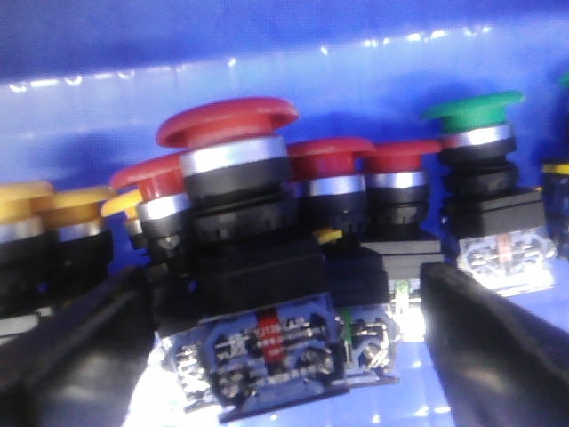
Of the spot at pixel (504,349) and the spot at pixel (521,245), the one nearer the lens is the spot at pixel (504,349).
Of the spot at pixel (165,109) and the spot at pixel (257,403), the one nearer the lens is the spot at pixel (257,403).
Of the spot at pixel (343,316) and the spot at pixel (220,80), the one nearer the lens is the spot at pixel (343,316).
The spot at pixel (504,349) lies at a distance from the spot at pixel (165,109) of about 0.15 m.
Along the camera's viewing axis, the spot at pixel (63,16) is 0.18 m out.
